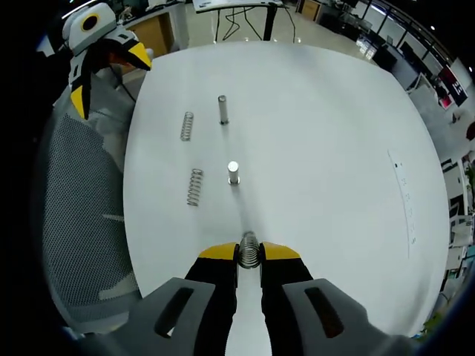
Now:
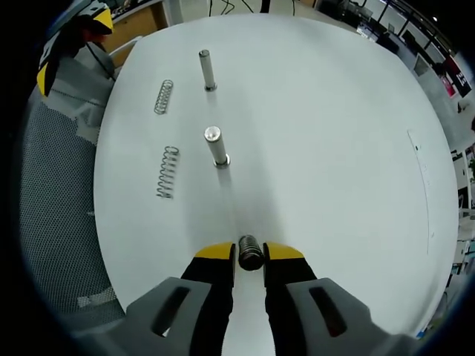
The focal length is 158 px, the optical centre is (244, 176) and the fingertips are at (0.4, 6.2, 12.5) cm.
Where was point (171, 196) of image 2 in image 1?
[198, 205]
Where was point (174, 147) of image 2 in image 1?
[199, 169]
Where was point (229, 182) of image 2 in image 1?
[240, 196]
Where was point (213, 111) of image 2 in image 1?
[227, 141]
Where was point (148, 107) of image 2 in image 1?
[172, 133]
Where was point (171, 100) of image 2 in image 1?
[192, 129]
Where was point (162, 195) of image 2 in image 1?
[190, 203]
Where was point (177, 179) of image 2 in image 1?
[201, 192]
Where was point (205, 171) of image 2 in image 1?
[223, 187]
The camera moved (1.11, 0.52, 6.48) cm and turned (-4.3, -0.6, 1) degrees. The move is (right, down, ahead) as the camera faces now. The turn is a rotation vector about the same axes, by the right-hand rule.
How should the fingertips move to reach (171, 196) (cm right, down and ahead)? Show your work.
In image 1: (198, 205)
Lens distortion: too large to triangulate
Depth ≈ 14.2 cm
Right of the camera ≈ -7.1 cm
Down from the camera ≈ 2.0 cm
From the fingertips = (right, down, depth) - fingertips = (-7.1, 2.0, 14.2) - (0.4, 6.2, 12.5) = (-7.5, -4.2, 1.7) cm
If I closed now, would that point be between the fingertips? no
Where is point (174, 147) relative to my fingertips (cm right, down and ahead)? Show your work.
In image 1: (199, 169)
Lens distortion: too large to triangulate
Depth ≈ 15.4 cm
Right of the camera ≈ -7.5 cm
Down from the camera ≈ -3.1 cm
From the fingertips = (right, down, depth) - fingertips = (-7.5, -3.1, 15.4) - (0.4, 6.2, 12.5) = (-7.9, -9.3, 2.9) cm
If I closed now, would that point be between the fingertips? no
